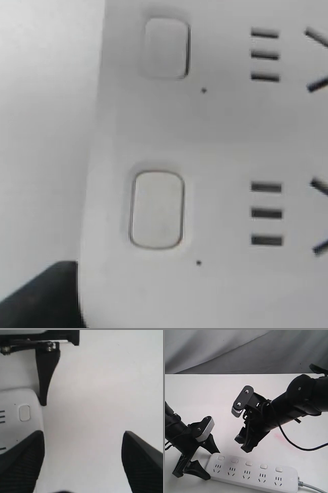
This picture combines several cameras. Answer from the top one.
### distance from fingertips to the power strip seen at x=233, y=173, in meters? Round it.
About 0.04 meters.

